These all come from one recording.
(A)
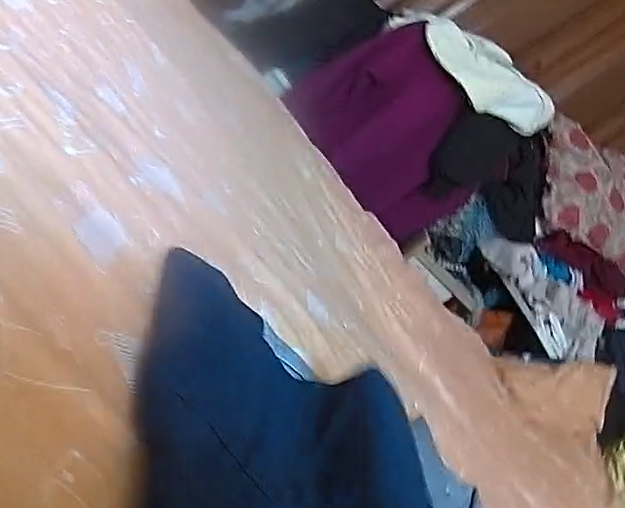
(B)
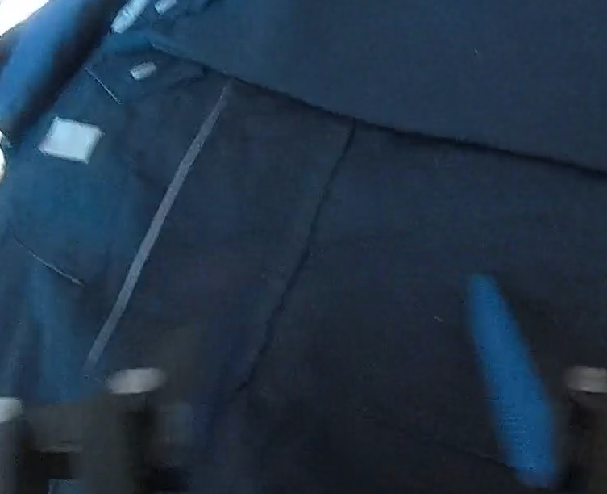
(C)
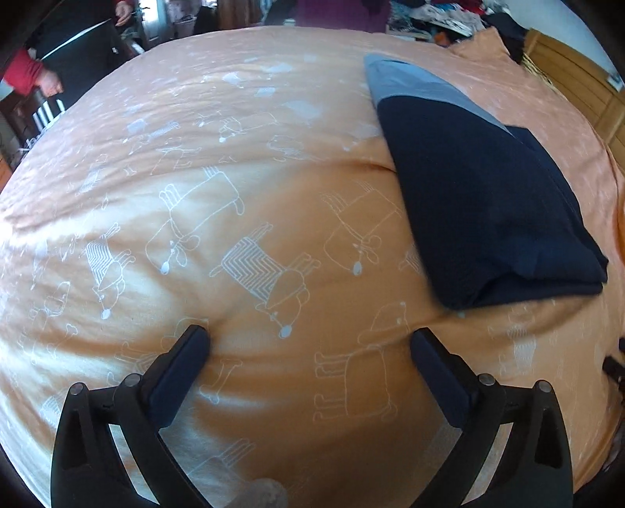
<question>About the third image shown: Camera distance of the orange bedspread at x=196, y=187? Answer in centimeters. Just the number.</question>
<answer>13.6</answer>
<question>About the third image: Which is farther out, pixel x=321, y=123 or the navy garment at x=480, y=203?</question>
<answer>pixel x=321, y=123</answer>
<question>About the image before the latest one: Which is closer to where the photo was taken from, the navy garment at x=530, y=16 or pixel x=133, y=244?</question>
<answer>navy garment at x=530, y=16</answer>
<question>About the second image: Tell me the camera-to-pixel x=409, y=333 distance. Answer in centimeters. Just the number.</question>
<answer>13.4</answer>
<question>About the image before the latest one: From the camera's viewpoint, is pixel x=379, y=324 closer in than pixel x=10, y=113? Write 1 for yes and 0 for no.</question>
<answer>1</answer>
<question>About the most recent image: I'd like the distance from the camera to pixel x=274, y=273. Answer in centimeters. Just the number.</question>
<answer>11.9</answer>
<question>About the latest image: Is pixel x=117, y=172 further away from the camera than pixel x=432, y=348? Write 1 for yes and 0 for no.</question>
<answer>1</answer>
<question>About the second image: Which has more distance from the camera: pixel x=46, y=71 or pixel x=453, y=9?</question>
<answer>pixel x=46, y=71</answer>
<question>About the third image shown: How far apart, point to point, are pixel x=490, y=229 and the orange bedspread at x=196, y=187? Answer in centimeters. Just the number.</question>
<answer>17.6</answer>
